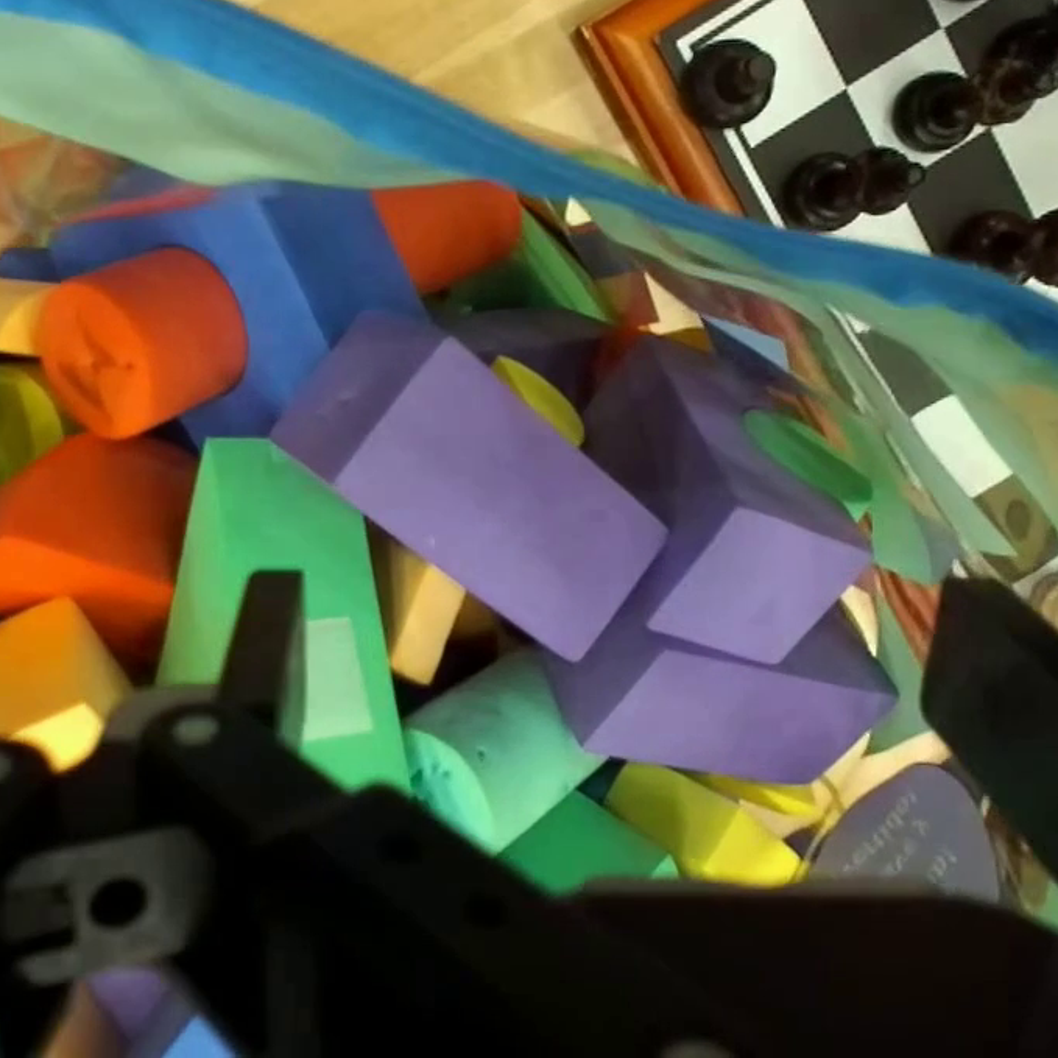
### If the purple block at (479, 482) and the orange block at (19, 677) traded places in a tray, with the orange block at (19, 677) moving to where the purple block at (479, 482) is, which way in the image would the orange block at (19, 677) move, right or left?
Right

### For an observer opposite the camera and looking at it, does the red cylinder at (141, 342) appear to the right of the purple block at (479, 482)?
Yes

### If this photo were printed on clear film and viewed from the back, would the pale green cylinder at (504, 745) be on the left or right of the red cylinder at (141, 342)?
Left

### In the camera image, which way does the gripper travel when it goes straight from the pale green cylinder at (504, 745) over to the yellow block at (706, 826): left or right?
Right

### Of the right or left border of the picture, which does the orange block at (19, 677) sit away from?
Right

